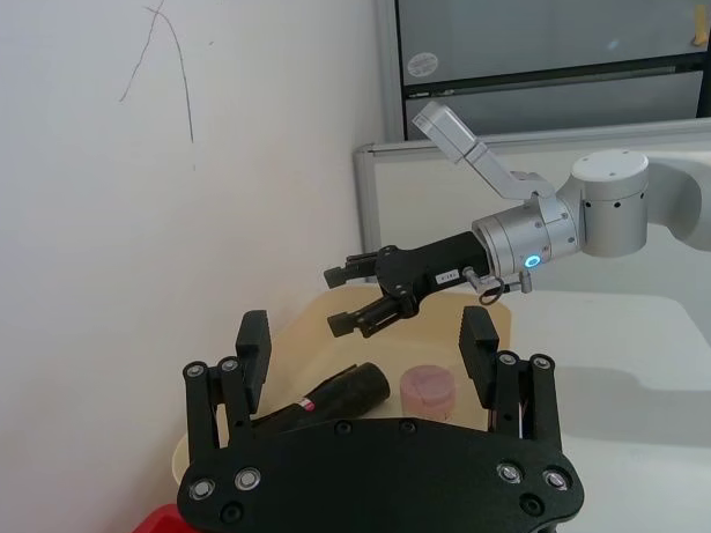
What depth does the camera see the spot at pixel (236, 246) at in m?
0.481
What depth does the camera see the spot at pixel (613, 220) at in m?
0.367
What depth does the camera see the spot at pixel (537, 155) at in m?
0.762
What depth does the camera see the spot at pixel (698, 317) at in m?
0.755
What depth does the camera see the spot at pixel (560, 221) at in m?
0.374
